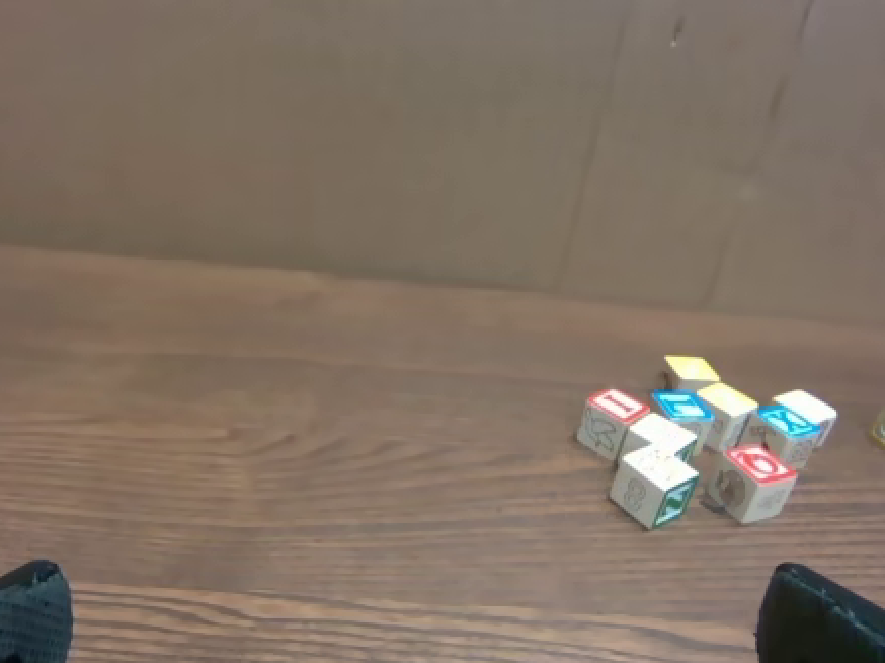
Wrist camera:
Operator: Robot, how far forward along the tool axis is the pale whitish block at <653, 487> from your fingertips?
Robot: Looks like 21.4 centimeters.
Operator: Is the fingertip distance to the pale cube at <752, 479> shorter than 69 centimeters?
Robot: Yes.
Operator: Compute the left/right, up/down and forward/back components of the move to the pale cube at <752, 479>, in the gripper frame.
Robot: It's 19.0 centimeters to the right, 14.1 centimeters down and 22.5 centimeters forward in the gripper's frame.
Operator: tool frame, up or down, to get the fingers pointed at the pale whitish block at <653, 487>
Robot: Go down.
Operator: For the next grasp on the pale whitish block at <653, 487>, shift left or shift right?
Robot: Right for the pale whitish block at <653, 487>.
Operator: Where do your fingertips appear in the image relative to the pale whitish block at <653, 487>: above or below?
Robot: The fingertips appear below the pale whitish block at <653, 487> in the image.
